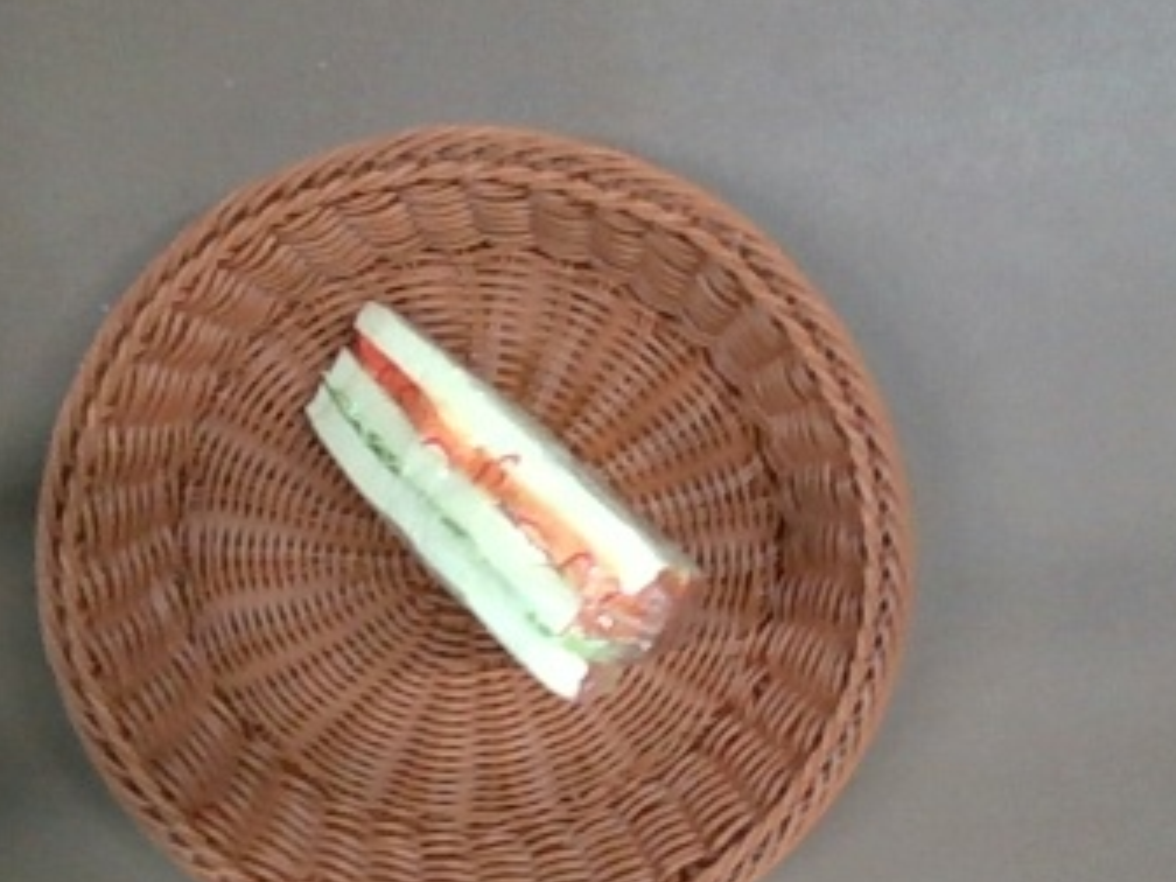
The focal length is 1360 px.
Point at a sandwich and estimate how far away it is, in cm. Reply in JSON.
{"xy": [498, 551], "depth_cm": 39.7}
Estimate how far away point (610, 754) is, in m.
0.512
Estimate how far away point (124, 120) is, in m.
0.472
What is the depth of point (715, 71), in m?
0.471
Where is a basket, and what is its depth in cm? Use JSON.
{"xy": [218, 754], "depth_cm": 49.9}
